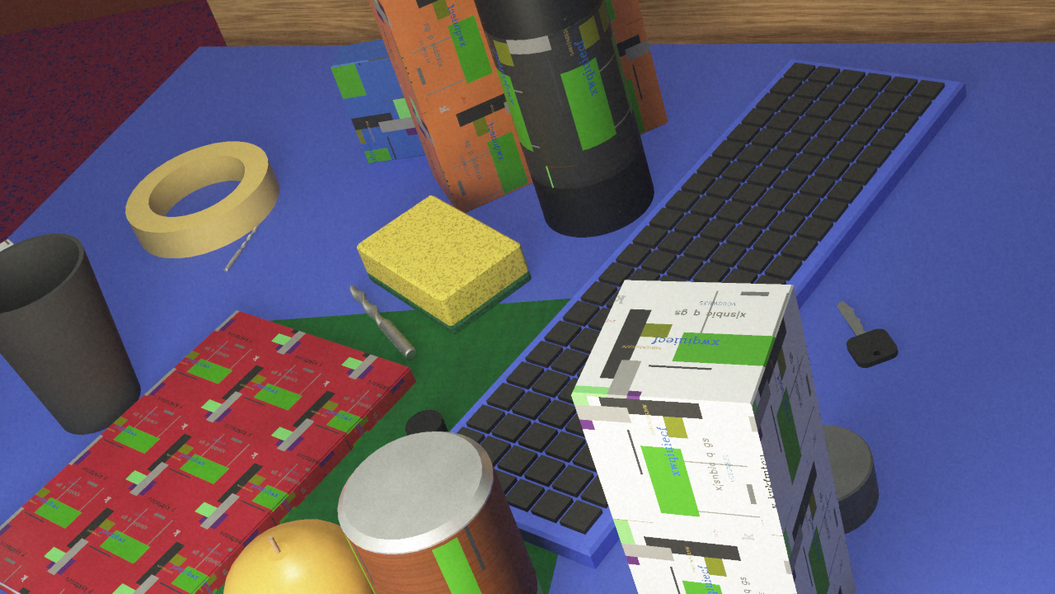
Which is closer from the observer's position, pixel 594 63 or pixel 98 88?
pixel 594 63

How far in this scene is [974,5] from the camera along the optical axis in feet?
3.499

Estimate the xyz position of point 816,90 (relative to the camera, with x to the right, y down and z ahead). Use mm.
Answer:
(194, -139, 1010)

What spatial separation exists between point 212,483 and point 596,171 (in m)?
0.303

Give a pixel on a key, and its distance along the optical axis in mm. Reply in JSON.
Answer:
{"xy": [867, 342], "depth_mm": 830}

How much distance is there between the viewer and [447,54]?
38.27 inches

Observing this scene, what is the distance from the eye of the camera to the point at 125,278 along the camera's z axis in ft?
3.585

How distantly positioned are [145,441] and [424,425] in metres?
0.185

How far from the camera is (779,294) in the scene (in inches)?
23.27

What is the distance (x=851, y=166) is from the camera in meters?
0.935

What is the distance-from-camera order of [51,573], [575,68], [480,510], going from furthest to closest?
[575,68], [51,573], [480,510]

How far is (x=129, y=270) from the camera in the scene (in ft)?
3.609

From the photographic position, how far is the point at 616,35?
100.9cm

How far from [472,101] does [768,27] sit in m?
0.280

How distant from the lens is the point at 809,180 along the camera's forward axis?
935 mm

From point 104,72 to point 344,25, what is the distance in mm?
2332

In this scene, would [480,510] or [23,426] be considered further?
[23,426]

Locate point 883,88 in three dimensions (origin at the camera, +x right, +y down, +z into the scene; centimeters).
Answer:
(23.6, -13.8, 99.6)
